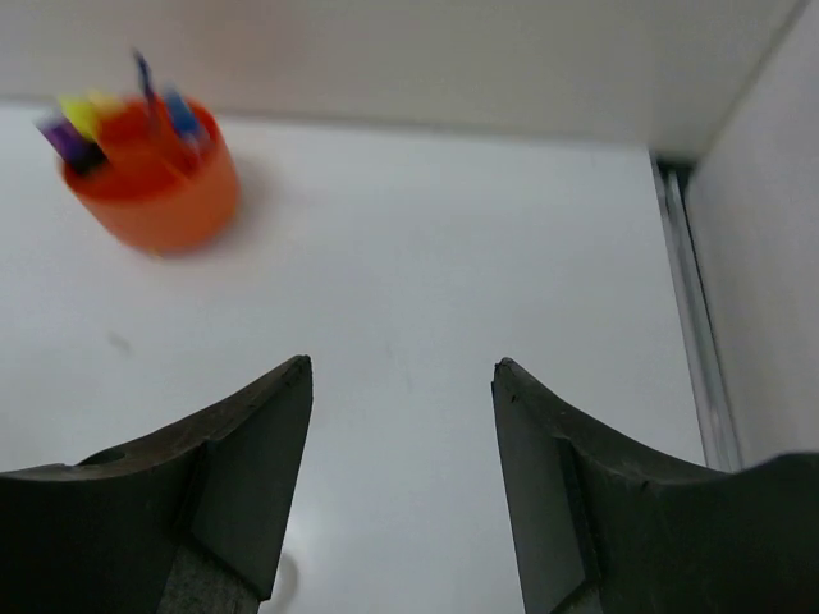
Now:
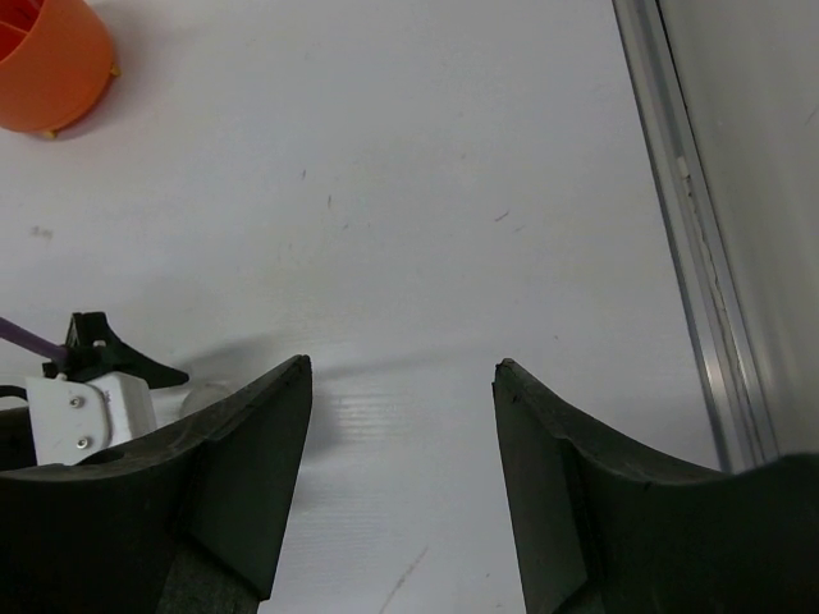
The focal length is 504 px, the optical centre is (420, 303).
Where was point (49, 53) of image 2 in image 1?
[199, 199]
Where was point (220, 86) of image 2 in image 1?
[325, 253]
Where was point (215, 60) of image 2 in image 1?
[325, 230]
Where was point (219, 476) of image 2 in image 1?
on the gripper
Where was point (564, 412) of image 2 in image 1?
on the gripper
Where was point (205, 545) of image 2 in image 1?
on the gripper
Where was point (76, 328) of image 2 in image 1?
hidden
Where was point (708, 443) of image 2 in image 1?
out of view
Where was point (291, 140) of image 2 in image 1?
[381, 318]
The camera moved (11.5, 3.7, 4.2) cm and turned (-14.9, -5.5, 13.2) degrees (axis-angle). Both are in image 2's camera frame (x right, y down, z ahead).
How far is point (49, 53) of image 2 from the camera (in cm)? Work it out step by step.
In image 1: (199, 199)
Lens distortion: small
Corrected for the turn = (199, 199) rotated by (14.9, 5.5, -13.2) degrees = (206, 112)
Disparity in x = 206 - 49 = 157 px
Pixels from centre = 206 - 420 = -214 px
Depth = (focal length * move right - pixels from centre * move ahead) / disparity = (504 * 11.5 - (-214) * 4.2) / 157 = (5796 - (-898.8)) / 157 = 6694.8 / 157 = 42.6 cm
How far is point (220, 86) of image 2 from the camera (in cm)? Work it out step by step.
In image 1: (325, 253)
Lens distortion: small
Corrected for the turn = (325, 253) rotated by (14.9, 5.5, -13.2) degrees = (346, 136)
Disparity in x = 346 - 220 = 126 px
Pixels from centre = 346 - 420 = -74 px
Depth = (focal length * move right - pixels from centre * move ahead) / disparity = (504 * 11.5 - (-74) * 4.2) / 126 = (5796 - (-310.8)) / 126 = 6106.8 / 126 = 48.5 cm
